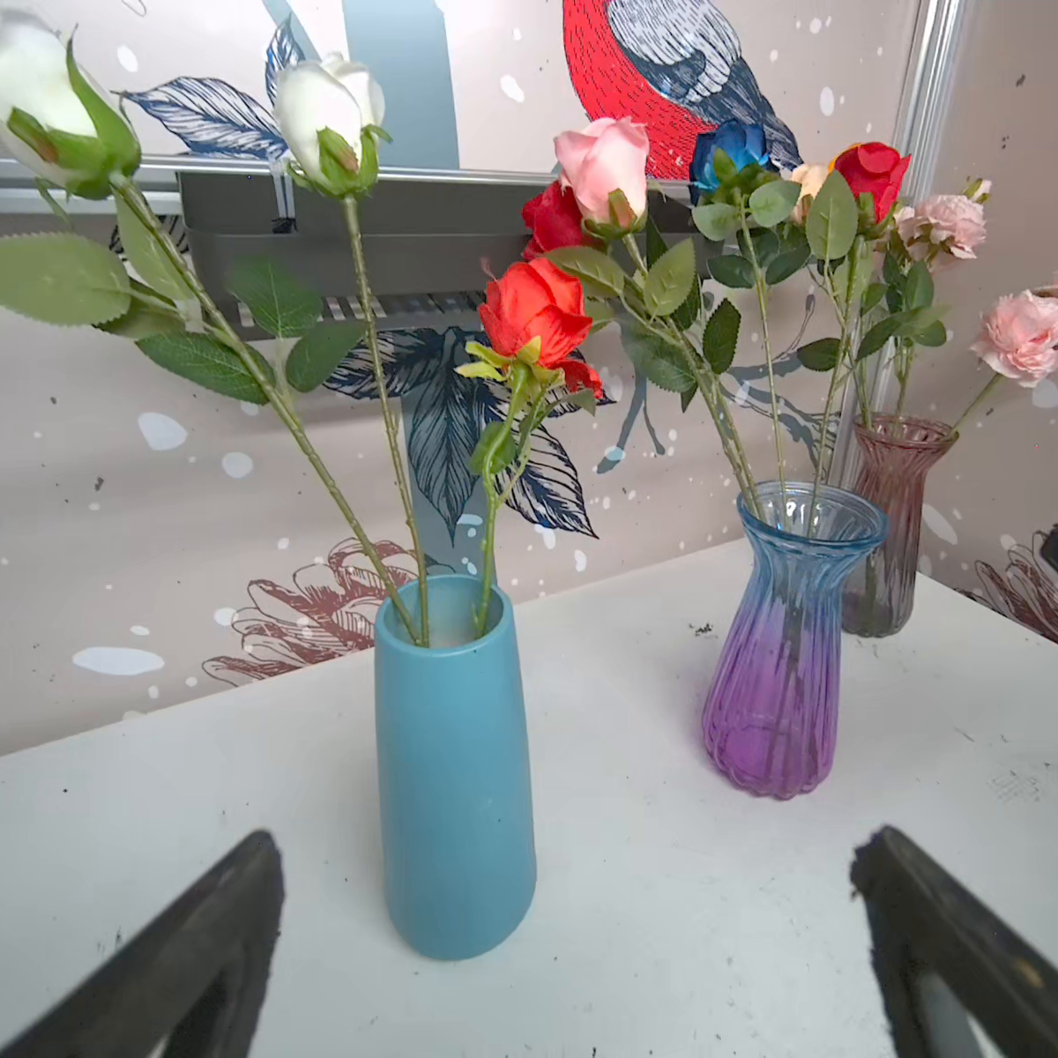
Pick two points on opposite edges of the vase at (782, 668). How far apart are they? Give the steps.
Real size ~ 22.3 cm
Edge pixels: (758, 794), (816, 494)
Size in pixels = sqrt((816 - 758)**2 + (794 - 494)**2) = 306 px
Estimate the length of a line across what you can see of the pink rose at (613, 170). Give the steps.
Real size ~ 4.8 cm
Edge pixels: (562, 169), (644, 172)
Size in pixels = sqrt((644 - 562)**2 + (172 - 169)**2) = 82 px
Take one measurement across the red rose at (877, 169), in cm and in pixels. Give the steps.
Real size ~ 4.8 cm
Edge pixels: (853, 145), (900, 192)
Size in pixels = sqrt((900 - 853)**2 + (192 - 145)**2) = 66 px
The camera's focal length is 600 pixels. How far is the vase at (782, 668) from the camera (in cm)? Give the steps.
Depth = focal length * real size / size in pixels = 600 * 22.3 / 306 = 43.7 cm
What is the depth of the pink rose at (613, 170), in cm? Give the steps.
Depth = focal length * real size / size in pixels = 600 * 4.8 / 82 = 35.1 cm
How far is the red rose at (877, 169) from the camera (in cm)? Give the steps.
Depth = focal length * real size / size in pixels = 600 * 4.8 / 66 = 43.6 cm
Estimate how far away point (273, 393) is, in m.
0.287
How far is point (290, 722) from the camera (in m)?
0.543
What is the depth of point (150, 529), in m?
0.523
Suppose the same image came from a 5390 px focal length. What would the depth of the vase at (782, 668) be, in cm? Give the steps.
Depth = focal length * real size / size in pixels = 5390 * 22.3 / 306 = 392.8 cm
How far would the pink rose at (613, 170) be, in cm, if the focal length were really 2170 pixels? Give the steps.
Depth = focal length * real size / size in pixels = 2170 * 4.8 / 82 = 127.0 cm
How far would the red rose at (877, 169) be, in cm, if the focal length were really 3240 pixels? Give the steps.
Depth = focal length * real size / size in pixels = 3240 * 4.8 / 66 = 235.6 cm
